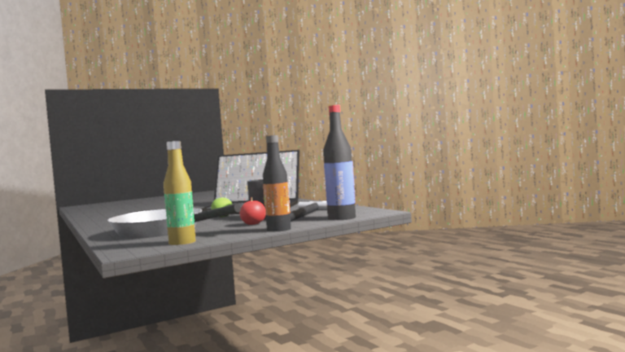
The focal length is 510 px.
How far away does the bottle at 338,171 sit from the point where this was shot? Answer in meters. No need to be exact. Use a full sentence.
The bottle at 338,171 appears at a camera distance of 1.3 m.
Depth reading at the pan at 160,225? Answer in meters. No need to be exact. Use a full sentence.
The pan at 160,225 has a depth from the camera of 1.3 m.
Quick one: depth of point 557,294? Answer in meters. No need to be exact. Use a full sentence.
Seen from the camera, point 557,294 lies at a depth of 2.5 m.
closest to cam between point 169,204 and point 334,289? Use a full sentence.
From the camera's viewpoint, the closer of point 169,204 and point 334,289 is point 169,204.
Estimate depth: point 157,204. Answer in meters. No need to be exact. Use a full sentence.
Point 157,204 sits 2.1 m from the camera.
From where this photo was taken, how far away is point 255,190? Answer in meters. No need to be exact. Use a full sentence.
Looking through the camera, point 255,190 is about 1.4 m away.
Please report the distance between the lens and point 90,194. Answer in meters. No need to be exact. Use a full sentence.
From the look of it, point 90,194 is 2.4 m from the camera.
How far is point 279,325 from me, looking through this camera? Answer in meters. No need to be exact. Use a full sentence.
From the lens, point 279,325 is about 2.4 m away.
